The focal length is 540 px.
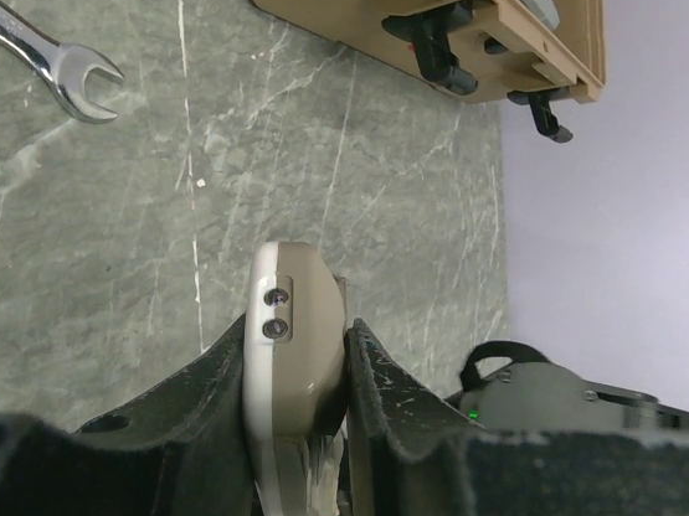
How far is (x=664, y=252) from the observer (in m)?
0.76

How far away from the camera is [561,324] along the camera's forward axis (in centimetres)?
84.6

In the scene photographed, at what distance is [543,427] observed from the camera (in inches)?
8.81

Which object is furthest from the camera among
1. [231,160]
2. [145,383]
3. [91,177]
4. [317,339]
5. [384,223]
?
[384,223]

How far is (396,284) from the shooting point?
0.60m

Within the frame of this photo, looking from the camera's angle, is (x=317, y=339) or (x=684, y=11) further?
(x=684, y=11)

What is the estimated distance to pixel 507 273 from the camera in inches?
34.98

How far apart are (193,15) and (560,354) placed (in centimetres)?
72.4

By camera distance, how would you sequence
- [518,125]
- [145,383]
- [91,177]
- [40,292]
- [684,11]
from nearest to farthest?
[40,292] < [91,177] < [145,383] < [684,11] < [518,125]

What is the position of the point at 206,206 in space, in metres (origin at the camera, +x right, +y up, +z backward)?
(-0.102, 0.038, -0.395)

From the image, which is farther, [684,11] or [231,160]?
[684,11]

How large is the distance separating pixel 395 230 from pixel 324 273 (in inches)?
19.06

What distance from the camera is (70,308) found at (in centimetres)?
31.3

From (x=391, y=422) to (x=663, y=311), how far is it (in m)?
0.82

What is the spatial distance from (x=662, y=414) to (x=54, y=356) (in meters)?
0.34

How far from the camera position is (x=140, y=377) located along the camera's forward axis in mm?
349

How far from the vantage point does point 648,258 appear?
769 mm

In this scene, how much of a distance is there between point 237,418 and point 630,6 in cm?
87.7

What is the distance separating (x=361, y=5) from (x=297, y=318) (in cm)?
37.7

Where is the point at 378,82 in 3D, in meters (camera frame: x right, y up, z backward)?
(0.036, 0.190, -0.582)

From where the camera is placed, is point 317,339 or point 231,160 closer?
point 317,339

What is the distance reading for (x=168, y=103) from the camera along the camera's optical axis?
0.37 m

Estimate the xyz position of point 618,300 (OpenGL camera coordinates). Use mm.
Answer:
(404, -63, -796)
